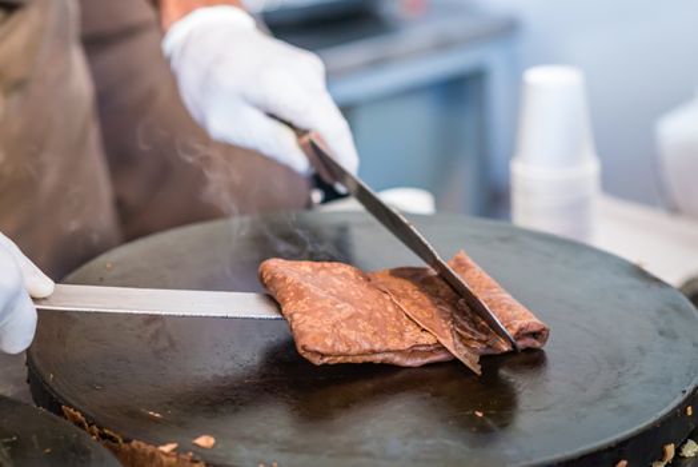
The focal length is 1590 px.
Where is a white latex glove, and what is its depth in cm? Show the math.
Pixel: (253, 87)
Endpoints: (171, 27), (357, 163)
Size in the image = sqrt((357 - 171)^2 + (163 - 27)^2) = 230 px
Real size: about 16.5 cm
Distance from the camera = focal length * real size / size in the image = 1590 * 16.5 / 230 = 114.1 cm
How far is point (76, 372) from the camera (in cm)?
85.6
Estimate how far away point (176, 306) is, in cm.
86.9
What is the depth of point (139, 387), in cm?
84.3
